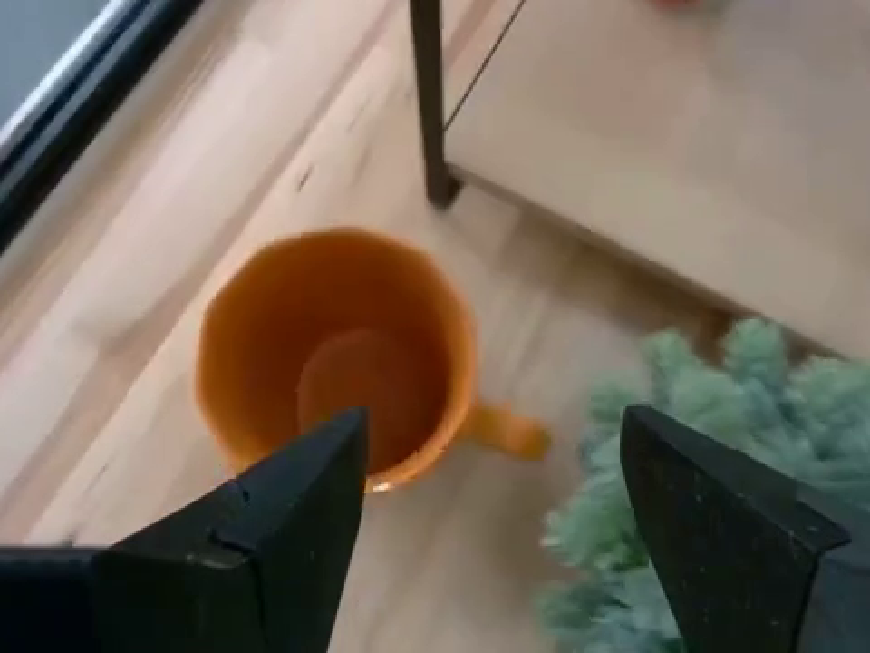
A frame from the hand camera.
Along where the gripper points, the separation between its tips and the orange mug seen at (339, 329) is 14 centimetres.
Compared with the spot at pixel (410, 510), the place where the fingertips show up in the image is higher.
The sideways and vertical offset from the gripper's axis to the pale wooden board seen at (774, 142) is 13 centimetres to the right and 5 centimetres up.
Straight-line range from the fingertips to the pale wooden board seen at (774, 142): 23 centimetres.
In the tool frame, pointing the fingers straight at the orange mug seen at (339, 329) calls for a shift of 6 centimetres to the left and 3 centimetres down.
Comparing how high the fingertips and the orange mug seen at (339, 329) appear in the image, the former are lower.
